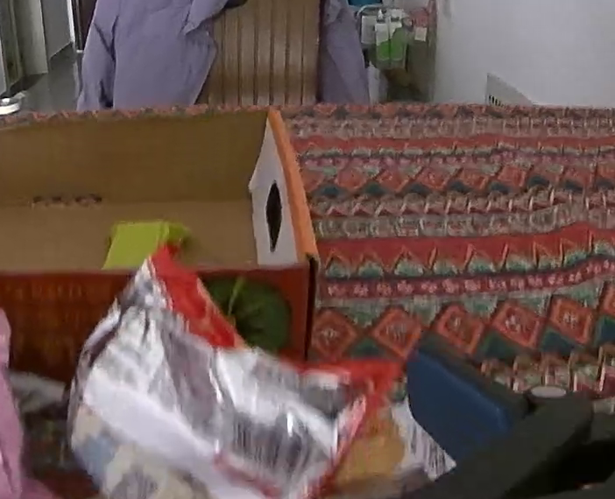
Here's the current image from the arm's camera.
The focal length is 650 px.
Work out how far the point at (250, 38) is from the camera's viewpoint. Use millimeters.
1210 mm from the camera.

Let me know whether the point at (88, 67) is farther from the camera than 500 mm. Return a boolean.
true

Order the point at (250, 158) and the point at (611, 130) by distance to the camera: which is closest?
It looks like the point at (250, 158) is nearer.

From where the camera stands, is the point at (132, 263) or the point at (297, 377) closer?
The nearer one is the point at (297, 377).

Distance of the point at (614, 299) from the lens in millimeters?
It's roughly 376 mm from the lens.

